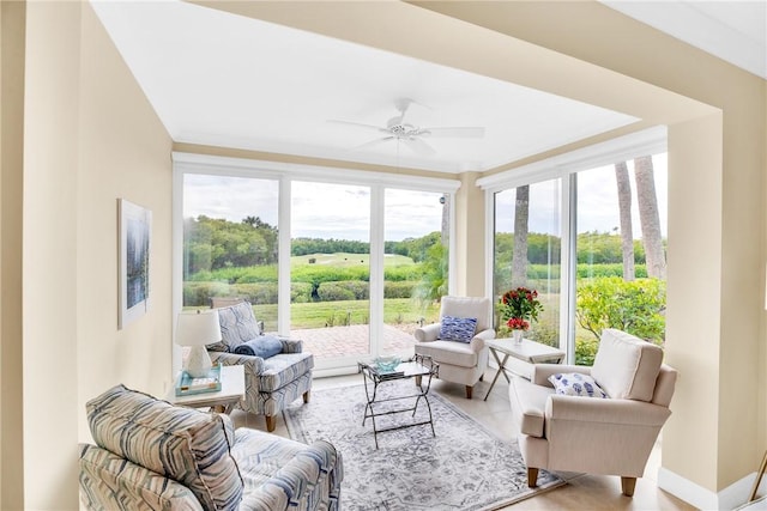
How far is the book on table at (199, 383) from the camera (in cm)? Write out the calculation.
Endpoints: (175, 388), (220, 381)
Physical size ≈ 30.9 cm
Apparent size = sqrt((220 - 175)^2 + (388 - 381)^2) = 46 px
Focal length ≈ 360 px
Depth = focal length * physical size / apparent size = 360 * 30.9 / 46 = 241.8 cm
